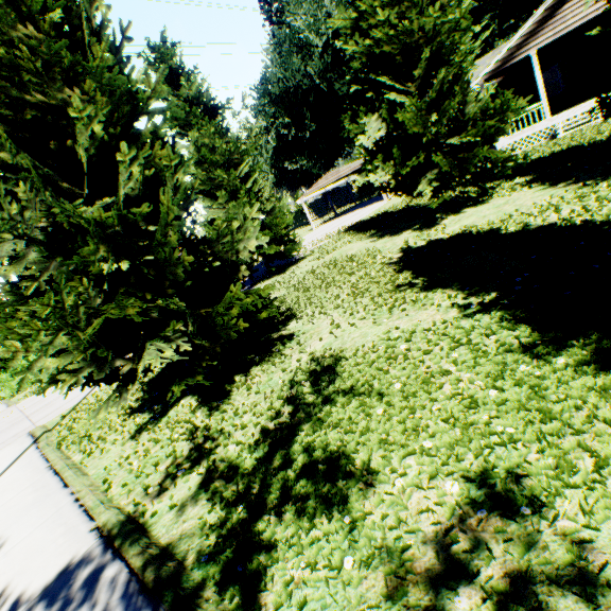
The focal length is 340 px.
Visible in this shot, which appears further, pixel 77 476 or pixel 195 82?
pixel 195 82

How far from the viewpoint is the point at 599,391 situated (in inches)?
119

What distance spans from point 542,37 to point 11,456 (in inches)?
1106

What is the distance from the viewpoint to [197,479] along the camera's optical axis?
4.46m

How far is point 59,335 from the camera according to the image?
4.73 metres

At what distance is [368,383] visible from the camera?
469 centimetres

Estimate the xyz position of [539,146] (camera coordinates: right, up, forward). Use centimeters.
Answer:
(1227, 828, 1864)

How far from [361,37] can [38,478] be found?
48.7ft

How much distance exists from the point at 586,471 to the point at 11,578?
6.38 meters

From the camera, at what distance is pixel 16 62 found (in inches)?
171

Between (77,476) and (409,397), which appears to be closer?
(409,397)

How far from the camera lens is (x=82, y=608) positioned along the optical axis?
3.15m

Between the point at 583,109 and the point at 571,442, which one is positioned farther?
the point at 583,109

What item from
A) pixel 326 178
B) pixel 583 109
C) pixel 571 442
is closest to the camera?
pixel 571 442

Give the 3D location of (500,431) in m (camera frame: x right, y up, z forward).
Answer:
(1.76, -1.15, 3.11)

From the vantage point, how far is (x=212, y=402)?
6.51 metres

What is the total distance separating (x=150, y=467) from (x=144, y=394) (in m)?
4.30

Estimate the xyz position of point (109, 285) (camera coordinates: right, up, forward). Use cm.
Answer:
(-355, 34, 603)

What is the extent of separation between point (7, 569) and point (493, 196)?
50.6 feet

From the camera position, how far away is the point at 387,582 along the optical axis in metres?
2.37

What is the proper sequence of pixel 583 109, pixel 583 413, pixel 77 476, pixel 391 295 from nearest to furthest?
pixel 583 413, pixel 77 476, pixel 391 295, pixel 583 109

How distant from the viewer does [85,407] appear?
10.5 metres

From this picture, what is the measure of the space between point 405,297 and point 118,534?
6.26 metres
